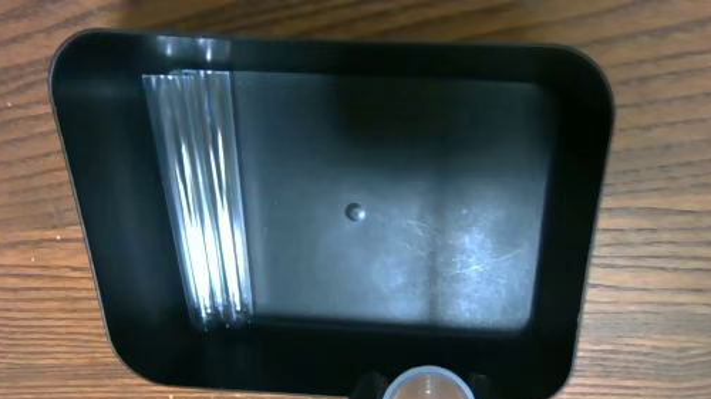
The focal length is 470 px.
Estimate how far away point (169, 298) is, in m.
0.204
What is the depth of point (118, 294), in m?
0.179
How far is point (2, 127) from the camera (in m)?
0.204
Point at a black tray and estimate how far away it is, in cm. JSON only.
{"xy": [444, 134], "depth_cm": 19.3}
